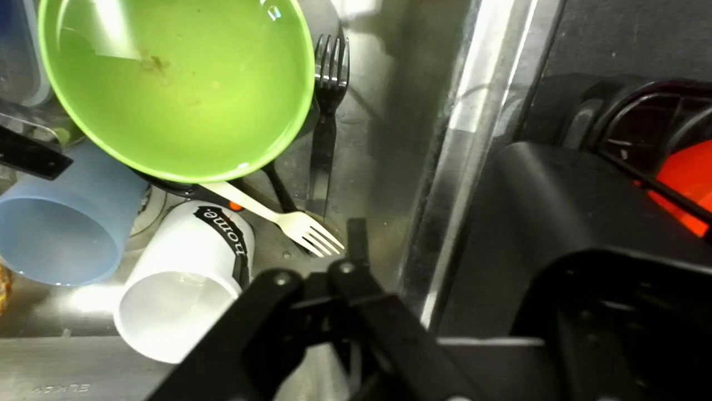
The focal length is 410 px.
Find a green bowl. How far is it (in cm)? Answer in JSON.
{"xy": [238, 106], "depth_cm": 28.8}
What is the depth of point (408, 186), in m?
0.26
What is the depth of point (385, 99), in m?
0.32
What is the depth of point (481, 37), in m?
0.20
